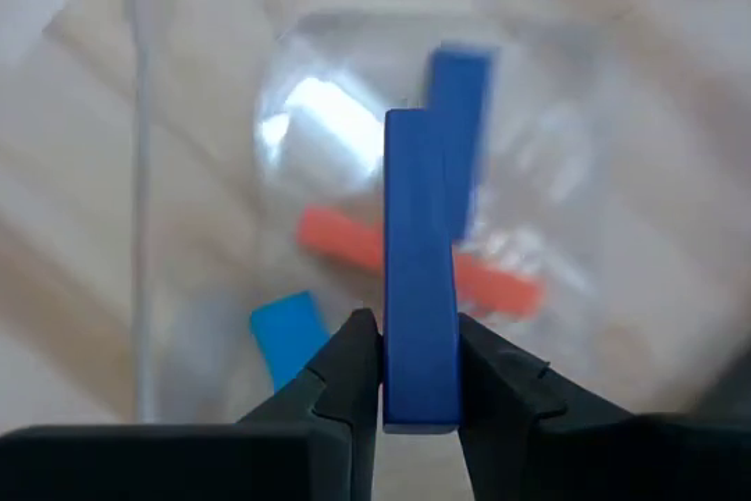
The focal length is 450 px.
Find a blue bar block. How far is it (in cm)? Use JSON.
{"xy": [423, 384], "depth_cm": 8.5}
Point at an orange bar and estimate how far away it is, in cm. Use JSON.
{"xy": [333, 235], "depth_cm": 17.6}
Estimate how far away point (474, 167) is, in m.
0.175
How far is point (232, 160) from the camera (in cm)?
19.4
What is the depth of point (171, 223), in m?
0.195
